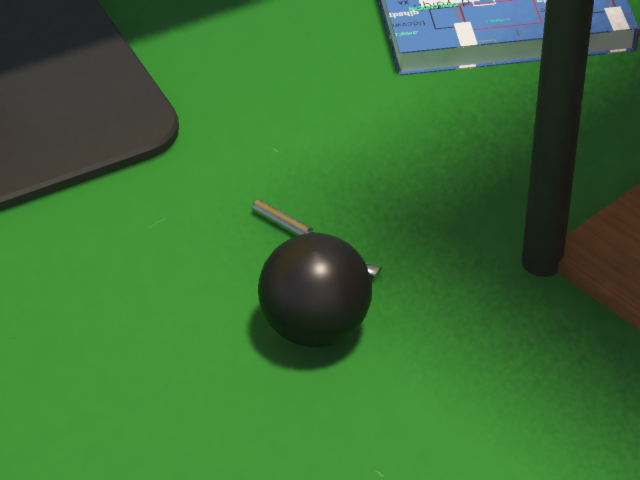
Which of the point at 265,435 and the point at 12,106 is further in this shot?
the point at 12,106

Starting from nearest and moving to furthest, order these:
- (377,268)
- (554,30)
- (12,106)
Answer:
(554,30), (377,268), (12,106)

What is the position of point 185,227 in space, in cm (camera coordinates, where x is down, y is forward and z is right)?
(-0.7, 98.6, -7.2)

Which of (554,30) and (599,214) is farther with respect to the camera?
(599,214)

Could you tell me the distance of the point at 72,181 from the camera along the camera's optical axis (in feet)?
3.297

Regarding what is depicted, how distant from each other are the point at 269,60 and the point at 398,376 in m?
0.255

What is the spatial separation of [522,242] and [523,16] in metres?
0.172

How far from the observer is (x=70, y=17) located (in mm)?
1099

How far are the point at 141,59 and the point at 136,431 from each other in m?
0.282

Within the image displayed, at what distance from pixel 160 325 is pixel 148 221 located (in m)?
0.076

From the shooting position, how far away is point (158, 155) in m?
1.027

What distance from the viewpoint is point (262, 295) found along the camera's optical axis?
90.2 centimetres

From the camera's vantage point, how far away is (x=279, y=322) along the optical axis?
0.897 meters

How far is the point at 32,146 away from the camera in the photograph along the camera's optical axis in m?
1.018

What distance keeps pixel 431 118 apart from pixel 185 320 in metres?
0.203

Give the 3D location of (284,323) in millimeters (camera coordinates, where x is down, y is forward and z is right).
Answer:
(41, 895, -17)

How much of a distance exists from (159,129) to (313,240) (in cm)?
16.7

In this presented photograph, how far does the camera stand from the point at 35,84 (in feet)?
3.463

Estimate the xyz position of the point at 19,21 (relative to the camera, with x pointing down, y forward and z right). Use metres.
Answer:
(-0.130, 1.097, -0.179)

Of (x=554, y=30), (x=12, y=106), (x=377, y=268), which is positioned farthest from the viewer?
(x=12, y=106)

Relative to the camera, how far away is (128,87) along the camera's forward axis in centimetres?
105.3

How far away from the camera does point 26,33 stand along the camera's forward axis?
1.089 m
